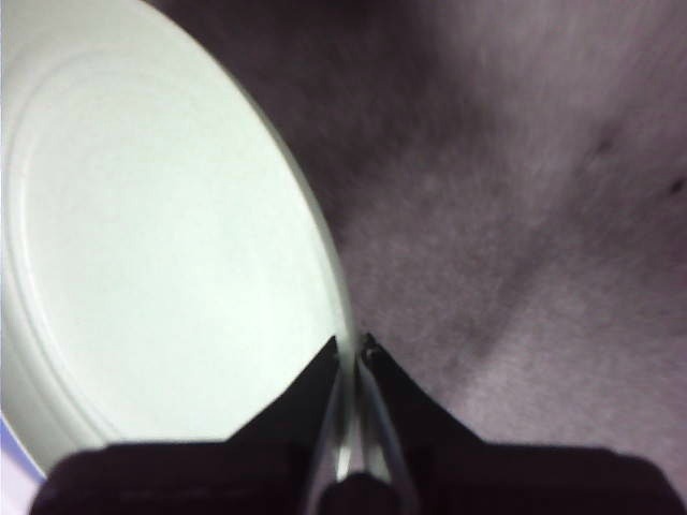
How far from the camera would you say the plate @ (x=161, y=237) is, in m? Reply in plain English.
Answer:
In this image, the depth of the plate @ (x=161, y=237) is roughly 0.169 m.
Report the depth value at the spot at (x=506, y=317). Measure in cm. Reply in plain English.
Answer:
The camera sees the spot at (x=506, y=317) at a depth of 17.4 cm.
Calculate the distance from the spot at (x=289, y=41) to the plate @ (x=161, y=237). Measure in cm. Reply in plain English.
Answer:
Taking depth into account, the spot at (x=289, y=41) and the plate @ (x=161, y=237) are 9.0 cm apart.
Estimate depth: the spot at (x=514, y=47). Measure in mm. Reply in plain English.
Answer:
The camera is separated from the spot at (x=514, y=47) by 160 mm.
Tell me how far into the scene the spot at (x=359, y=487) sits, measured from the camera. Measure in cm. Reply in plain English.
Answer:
The spot at (x=359, y=487) is at a depth of 6.4 cm.
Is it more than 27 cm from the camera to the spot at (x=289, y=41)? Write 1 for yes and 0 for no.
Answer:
0
